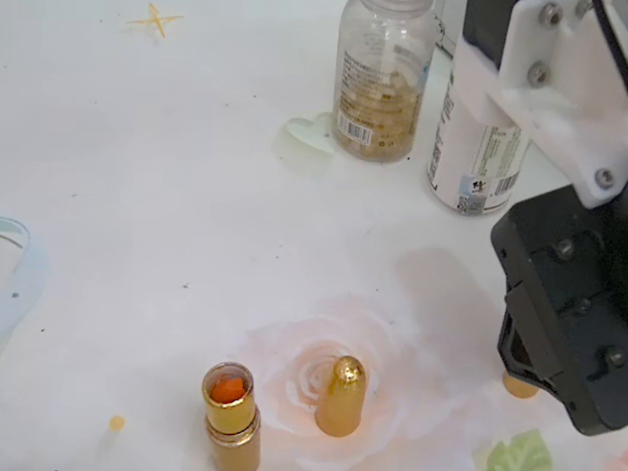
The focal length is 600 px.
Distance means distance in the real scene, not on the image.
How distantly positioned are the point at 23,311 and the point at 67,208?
61 millimetres

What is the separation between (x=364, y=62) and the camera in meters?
0.328

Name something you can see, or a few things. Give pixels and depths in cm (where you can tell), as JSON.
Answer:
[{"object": "floral mat", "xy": [137, 207], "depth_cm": 33.5}, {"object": "clear bottle", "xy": [382, 60]}]

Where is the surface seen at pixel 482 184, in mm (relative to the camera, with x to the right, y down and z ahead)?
(92, -25, 324)

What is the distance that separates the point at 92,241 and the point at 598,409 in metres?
0.252

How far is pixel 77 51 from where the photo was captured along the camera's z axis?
415 mm

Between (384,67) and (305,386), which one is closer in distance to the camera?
(305,386)

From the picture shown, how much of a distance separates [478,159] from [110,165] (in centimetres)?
19.6

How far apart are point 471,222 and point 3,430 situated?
24.2cm

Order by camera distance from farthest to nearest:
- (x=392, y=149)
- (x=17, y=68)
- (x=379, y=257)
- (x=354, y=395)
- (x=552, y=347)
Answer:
1. (x=17, y=68)
2. (x=392, y=149)
3. (x=379, y=257)
4. (x=354, y=395)
5. (x=552, y=347)

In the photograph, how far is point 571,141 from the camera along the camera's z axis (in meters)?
0.190

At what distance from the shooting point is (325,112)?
1.290 ft

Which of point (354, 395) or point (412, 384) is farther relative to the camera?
point (412, 384)

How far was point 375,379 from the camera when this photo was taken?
0.893 feet

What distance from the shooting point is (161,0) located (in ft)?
1.492

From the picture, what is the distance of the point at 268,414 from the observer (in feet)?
0.853

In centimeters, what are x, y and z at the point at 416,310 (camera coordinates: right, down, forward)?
(5.2, 3.6, 29.8)

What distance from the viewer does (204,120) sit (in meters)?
0.382
